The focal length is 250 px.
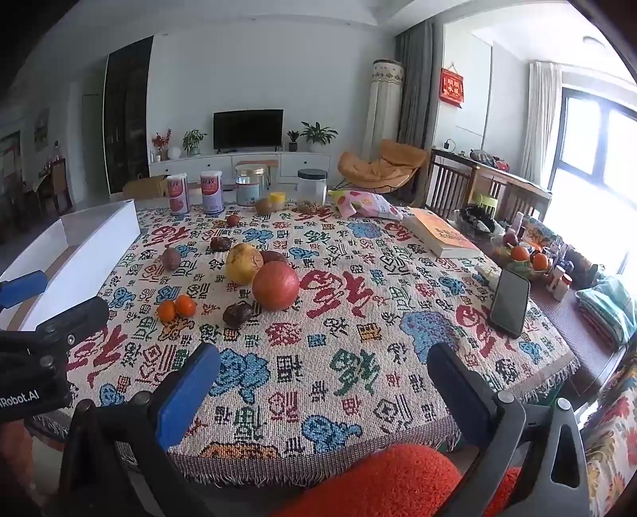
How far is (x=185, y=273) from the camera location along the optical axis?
40.5cm

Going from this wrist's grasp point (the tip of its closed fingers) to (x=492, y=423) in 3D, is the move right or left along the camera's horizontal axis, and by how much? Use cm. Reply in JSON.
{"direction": "right", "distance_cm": 5.3}

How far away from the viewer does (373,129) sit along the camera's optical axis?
249.8cm

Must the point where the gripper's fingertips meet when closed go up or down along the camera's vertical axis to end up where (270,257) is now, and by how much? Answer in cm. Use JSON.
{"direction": "up", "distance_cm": 6.4}

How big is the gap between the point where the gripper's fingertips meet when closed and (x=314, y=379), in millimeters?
158

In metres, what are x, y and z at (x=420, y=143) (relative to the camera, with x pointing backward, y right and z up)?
(-2.226, 1.057, 1.410)

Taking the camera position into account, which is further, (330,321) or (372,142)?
(372,142)

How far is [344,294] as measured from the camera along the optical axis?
39.6 centimetres

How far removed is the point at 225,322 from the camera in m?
0.305

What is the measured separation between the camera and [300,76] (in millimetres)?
2231

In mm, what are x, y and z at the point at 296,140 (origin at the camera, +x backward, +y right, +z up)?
(-2679, -316, 1629)

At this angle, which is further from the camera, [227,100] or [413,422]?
[227,100]

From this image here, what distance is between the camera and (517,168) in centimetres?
228.1

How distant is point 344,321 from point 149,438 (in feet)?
1.023

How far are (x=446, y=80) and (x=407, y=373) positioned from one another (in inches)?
108.48

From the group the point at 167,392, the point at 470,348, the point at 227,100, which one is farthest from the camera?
the point at 227,100

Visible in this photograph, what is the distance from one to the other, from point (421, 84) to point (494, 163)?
1.128m

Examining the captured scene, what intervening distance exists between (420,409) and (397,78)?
3125mm

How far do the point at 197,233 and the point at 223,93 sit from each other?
2.813m

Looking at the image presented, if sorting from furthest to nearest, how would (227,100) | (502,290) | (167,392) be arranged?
1. (227,100)
2. (502,290)
3. (167,392)

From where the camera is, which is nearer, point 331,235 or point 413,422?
point 413,422

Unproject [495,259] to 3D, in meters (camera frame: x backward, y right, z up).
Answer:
(-0.674, 0.583, 0.047)

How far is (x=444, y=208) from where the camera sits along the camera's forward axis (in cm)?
211.1

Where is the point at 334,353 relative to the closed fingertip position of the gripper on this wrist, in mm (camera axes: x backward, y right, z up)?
(-166, 14, -63)

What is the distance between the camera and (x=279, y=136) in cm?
261.8

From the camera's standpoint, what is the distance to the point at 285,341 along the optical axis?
1.000 ft

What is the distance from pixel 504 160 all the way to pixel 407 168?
1561 millimetres
